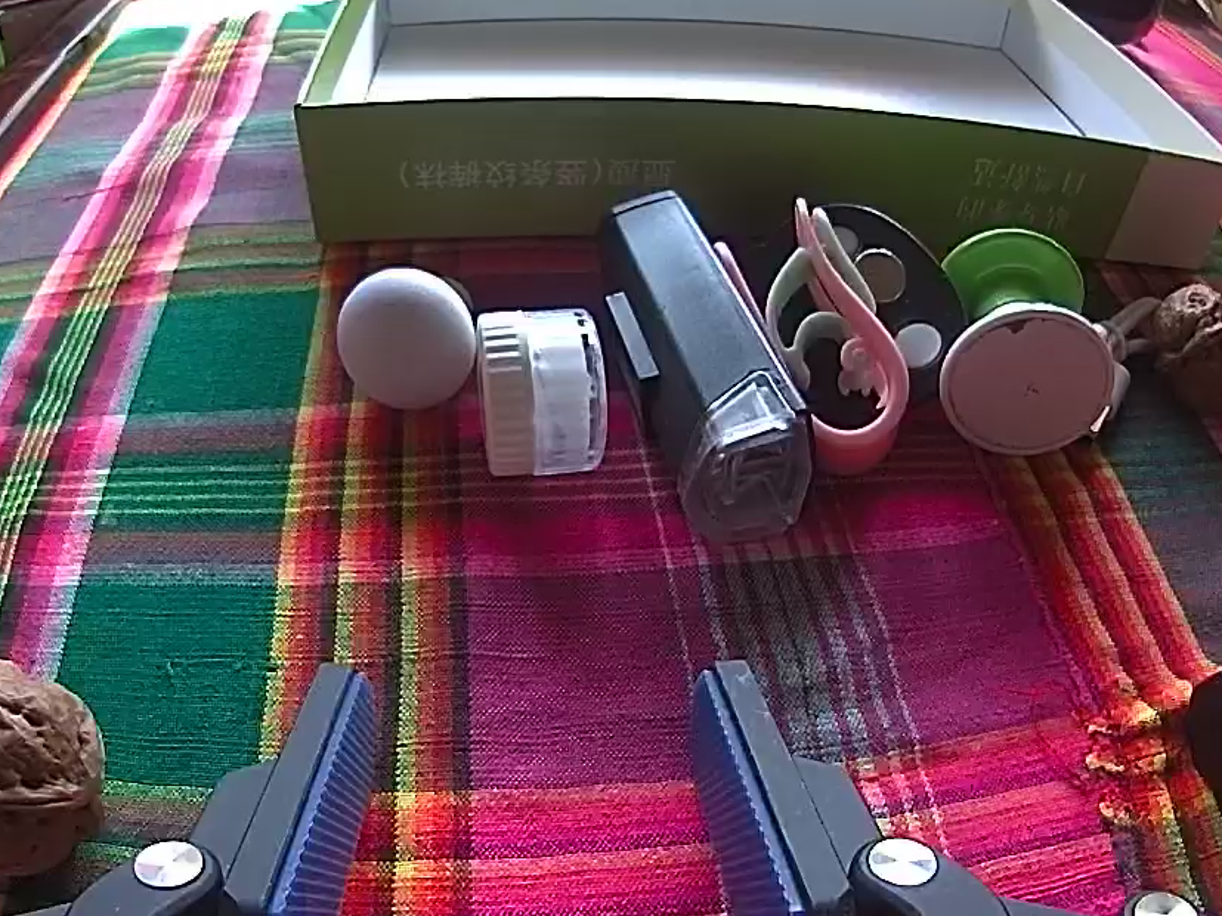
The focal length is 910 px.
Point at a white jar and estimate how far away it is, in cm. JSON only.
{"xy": [544, 390], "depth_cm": 14.0}
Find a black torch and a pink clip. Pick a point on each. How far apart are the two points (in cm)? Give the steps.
Black torch: at (707, 365), depth ≈ 13.9 cm
Pink clip: at (842, 358), depth ≈ 14.7 cm
Gap in the image plane ≈ 2.5 cm
Depth gap = 14.7 − 13.9 = 0.8 cm
Straight-line distance = √(gap in the image plane² + depth gap²) = √(2.5² + 0.8²) = 2.6 cm
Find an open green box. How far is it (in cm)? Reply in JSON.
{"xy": [724, 180], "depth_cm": 19.2}
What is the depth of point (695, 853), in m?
0.112
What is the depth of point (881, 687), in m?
0.128
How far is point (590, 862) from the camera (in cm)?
11.2
